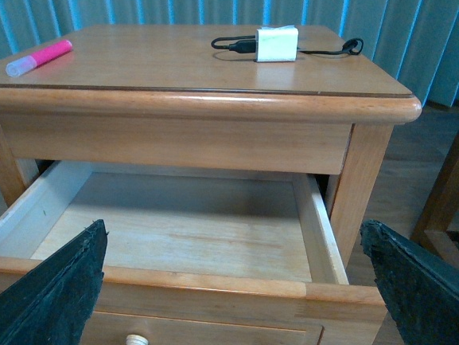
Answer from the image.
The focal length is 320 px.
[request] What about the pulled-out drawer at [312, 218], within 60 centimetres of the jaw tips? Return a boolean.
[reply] True
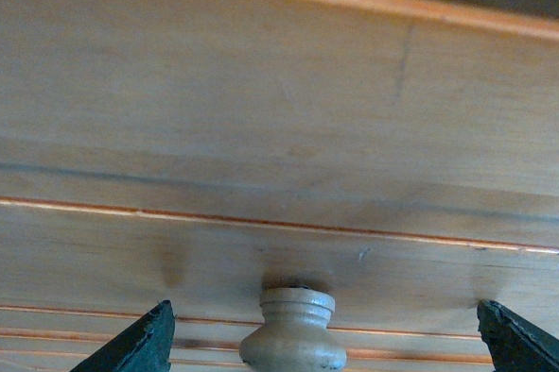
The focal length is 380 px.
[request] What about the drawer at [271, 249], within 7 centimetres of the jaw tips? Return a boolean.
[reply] True
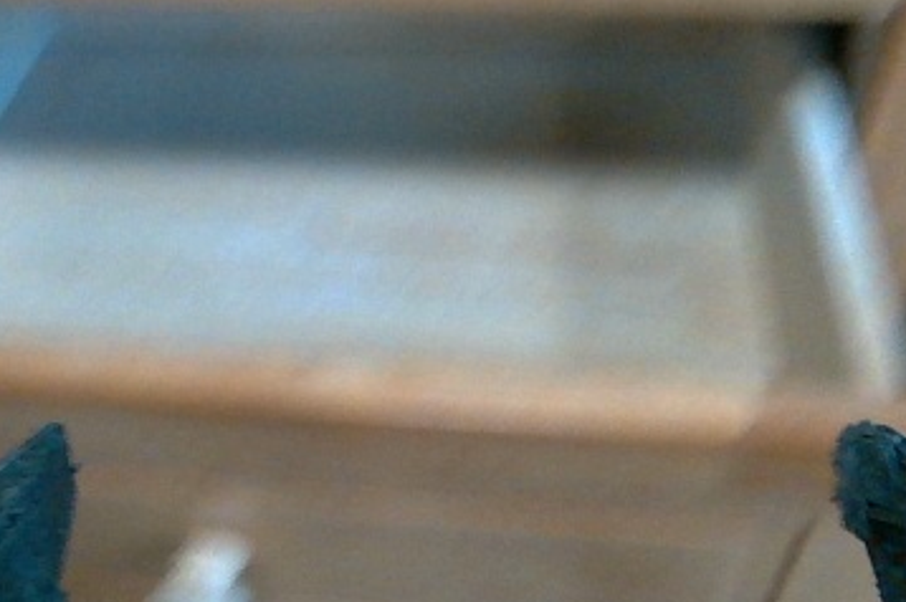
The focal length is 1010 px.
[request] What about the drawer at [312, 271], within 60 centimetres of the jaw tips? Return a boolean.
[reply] True
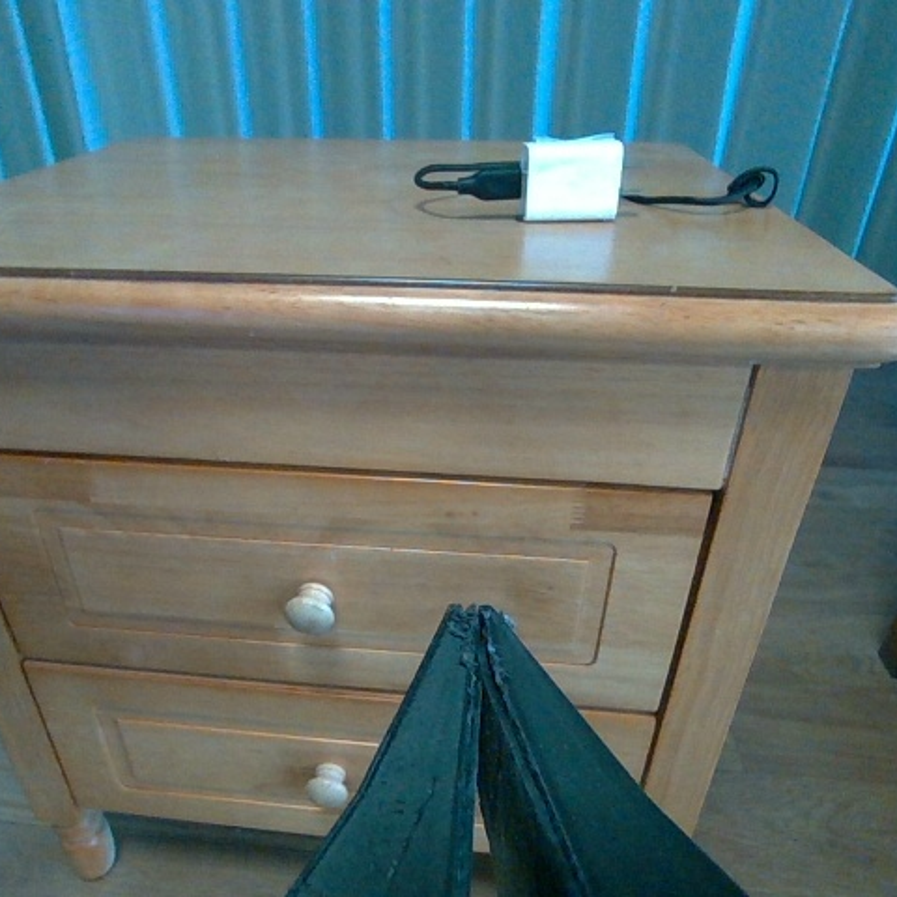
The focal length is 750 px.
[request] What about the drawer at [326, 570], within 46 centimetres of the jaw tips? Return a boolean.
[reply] True
